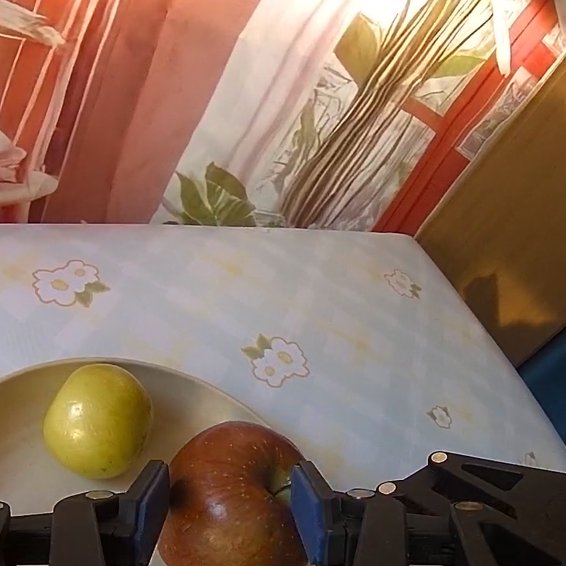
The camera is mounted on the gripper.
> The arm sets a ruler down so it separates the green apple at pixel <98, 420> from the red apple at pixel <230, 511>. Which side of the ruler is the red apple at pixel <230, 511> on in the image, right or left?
right
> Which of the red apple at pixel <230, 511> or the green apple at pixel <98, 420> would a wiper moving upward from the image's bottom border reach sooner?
the red apple
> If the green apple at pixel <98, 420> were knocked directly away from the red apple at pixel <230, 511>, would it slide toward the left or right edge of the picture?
left
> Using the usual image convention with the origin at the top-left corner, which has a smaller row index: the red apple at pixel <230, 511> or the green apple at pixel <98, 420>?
the green apple
